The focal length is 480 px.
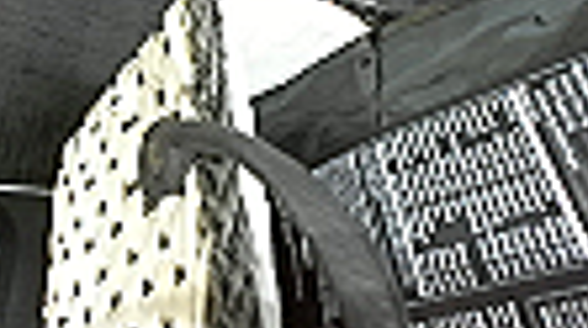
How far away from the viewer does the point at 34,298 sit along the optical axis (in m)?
0.424

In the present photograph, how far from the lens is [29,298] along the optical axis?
1.388 ft

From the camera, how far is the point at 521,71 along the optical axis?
198 mm

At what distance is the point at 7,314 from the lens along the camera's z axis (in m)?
0.404
